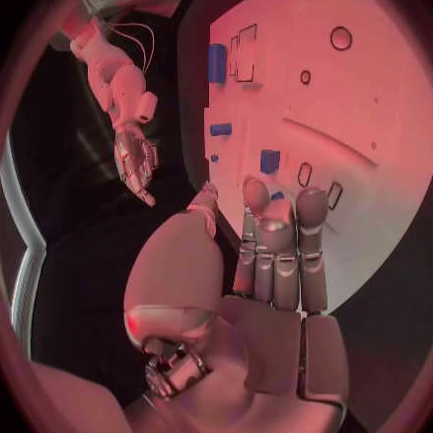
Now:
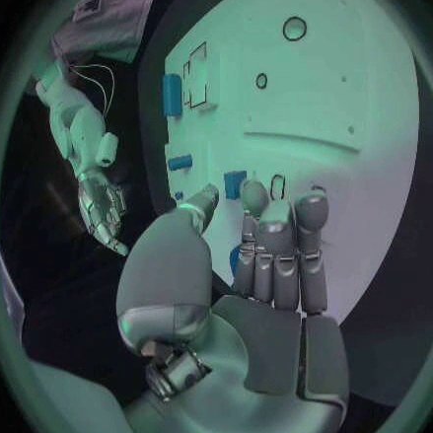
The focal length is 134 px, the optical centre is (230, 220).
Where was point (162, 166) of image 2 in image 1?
[199, 127]
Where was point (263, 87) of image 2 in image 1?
[306, 83]
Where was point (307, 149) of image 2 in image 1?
[334, 149]
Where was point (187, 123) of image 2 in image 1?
[230, 94]
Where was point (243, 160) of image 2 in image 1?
[279, 142]
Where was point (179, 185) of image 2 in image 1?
[215, 149]
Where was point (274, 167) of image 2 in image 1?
[305, 155]
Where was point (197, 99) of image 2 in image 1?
[243, 75]
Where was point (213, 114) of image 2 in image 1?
[257, 93]
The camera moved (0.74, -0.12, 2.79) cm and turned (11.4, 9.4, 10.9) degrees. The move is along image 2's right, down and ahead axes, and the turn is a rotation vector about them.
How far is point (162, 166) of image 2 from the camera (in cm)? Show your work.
Same point in image 1: (199, 127)
Lens distortion: too large to triangulate
Depth by eye ≈ 33.4 cm
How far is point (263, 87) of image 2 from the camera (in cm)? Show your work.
Same point in image 1: (306, 83)
Lens distortion: too large to triangulate
Depth by eye ≈ 9.9 cm
